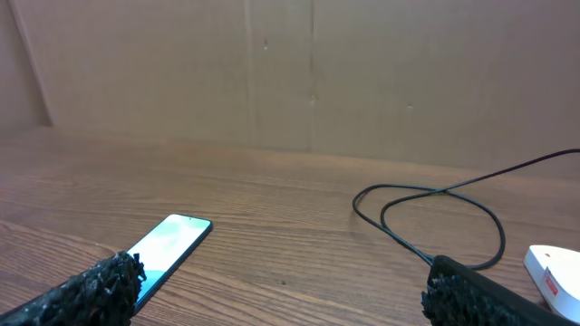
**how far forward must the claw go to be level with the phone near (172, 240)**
9.2 inches.

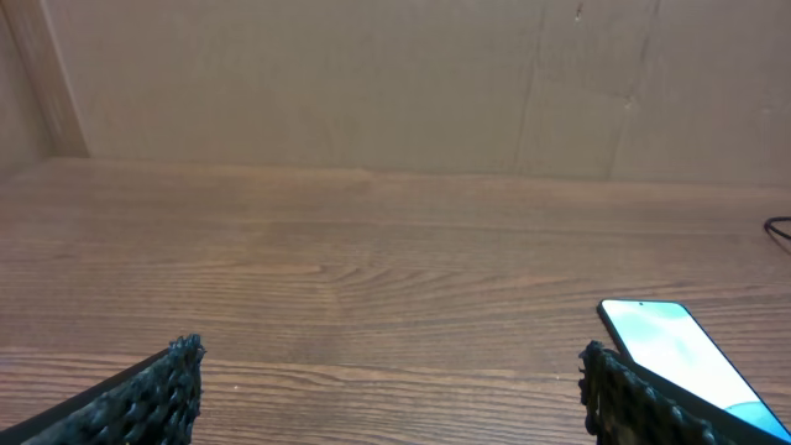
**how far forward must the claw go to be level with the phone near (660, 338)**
7.0 inches.

